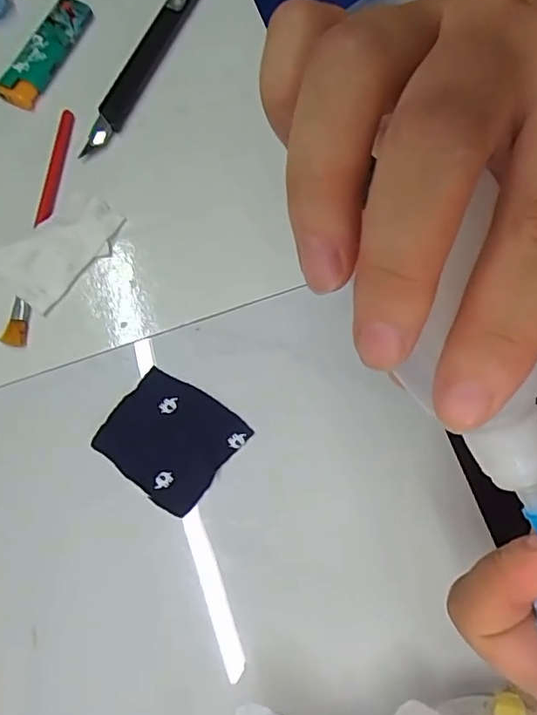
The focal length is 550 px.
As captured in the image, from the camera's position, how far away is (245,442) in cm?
27.6

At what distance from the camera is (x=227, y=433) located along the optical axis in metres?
0.28

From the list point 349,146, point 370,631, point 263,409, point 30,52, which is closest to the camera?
point 349,146

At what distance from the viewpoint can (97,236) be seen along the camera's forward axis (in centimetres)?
29.7

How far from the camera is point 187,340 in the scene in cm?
29.0

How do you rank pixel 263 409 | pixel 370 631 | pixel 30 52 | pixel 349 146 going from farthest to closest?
pixel 30 52, pixel 263 409, pixel 370 631, pixel 349 146

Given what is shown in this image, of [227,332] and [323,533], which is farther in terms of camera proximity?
[227,332]

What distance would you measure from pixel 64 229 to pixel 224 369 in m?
0.12

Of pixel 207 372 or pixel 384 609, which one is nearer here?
pixel 384 609

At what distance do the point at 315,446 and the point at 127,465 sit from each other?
0.307 feet

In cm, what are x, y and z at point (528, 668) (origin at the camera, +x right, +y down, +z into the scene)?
(6.5, 7.8, 14.1)

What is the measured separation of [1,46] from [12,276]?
0.17m

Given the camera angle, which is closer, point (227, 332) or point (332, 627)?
point (332, 627)

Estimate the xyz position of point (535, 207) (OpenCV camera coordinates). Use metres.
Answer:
(0.047, -0.026, 0.095)

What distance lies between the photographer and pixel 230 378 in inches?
11.23

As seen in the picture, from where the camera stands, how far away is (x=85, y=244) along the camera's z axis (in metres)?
0.30

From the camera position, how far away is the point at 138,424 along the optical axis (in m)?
0.28

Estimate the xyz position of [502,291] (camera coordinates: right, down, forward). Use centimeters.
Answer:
(4.2, -1.2, 9.7)

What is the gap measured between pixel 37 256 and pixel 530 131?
256 mm

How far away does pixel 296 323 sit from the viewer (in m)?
0.29

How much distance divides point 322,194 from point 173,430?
0.20 m

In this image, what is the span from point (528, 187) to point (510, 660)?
117mm

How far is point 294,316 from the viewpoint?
29.2 cm
